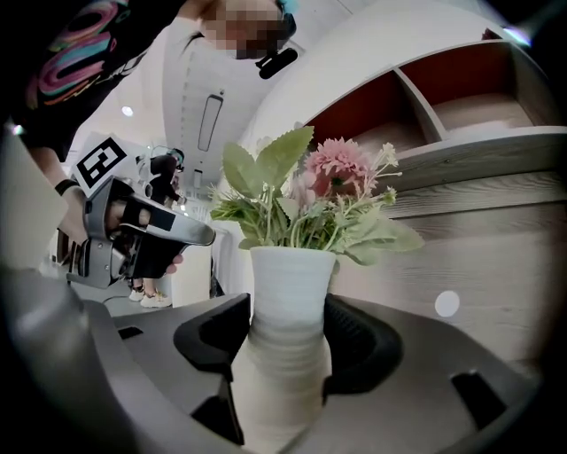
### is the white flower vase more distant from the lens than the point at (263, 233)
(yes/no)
no

